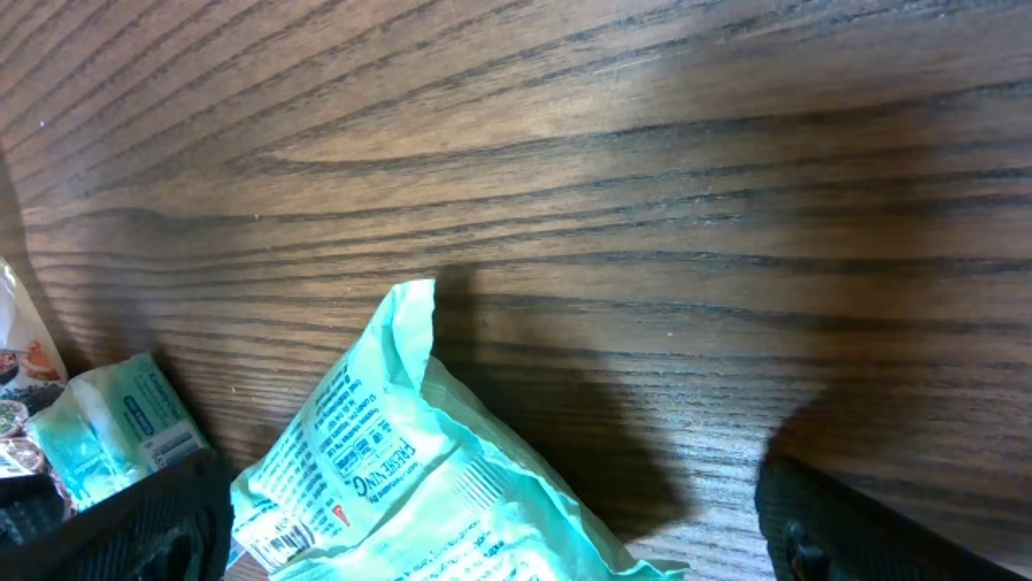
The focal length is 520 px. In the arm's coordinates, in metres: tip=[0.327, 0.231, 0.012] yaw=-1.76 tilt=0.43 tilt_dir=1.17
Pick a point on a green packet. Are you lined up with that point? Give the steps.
Green packet: at (116, 430)
Where the gripper would land: (510, 479)
Error right in the picture ≈ -0.135 m
Error up in the picture ≈ -0.032 m (as if seen from straight overhead; perspective puts the point's pixel above the landing spot)
Picture right, in the arm's axes = (cos(yaw), sin(yaw)) = (cos(-1.76), sin(-1.76)) = (-0.188, -0.982)
Picture up, in the arm's axes = (-sin(yaw), cos(yaw)) = (0.982, -0.188)
Move = error right * picture right + error up * picture up = -0.135 * (-0.188, -0.982) + (-0.032) * (0.982, -0.188) = (-0.006, 0.139) m
Goal = tip + move = (0.327, 0.231) + (-0.006, 0.139) = (0.321, 0.370) m
Length of the move = sqrt((-0.006)^2 + 0.139^2) = 0.139 m
Lined up (within 0.02 m)? 0.139 >= 0.02, so no
